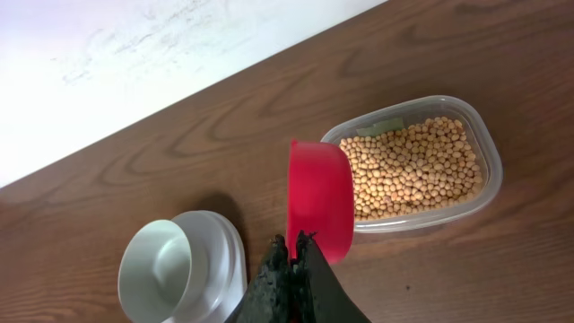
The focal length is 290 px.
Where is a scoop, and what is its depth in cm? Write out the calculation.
Location: (321, 198)
Edges: (288, 200), (353, 203)
Apparent span = √((353 − 288)² + (203 − 200)²) = 65 px
Physical span ≈ 2.5 cm
Distance = focal length × physical span ÷ apparent span = 290 × 2.5 ÷ 65 = 11.2 cm
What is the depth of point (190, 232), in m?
0.37
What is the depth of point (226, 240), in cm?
37.0
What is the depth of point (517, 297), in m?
0.26
